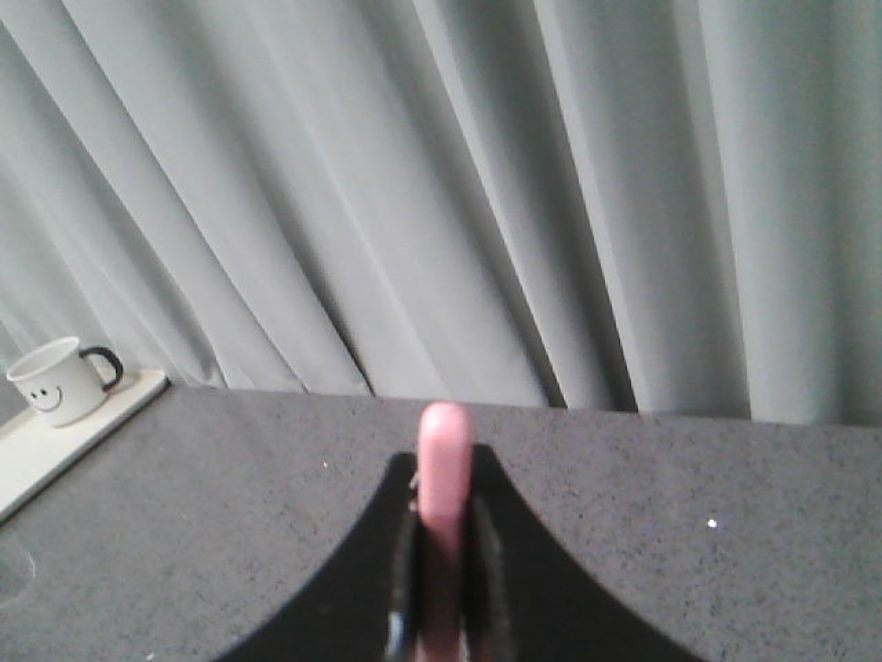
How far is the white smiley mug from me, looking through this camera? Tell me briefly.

0.885m, roughly.

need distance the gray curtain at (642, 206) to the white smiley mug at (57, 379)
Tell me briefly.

Close to 0.776m.

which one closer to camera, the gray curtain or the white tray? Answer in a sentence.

The gray curtain is in front.

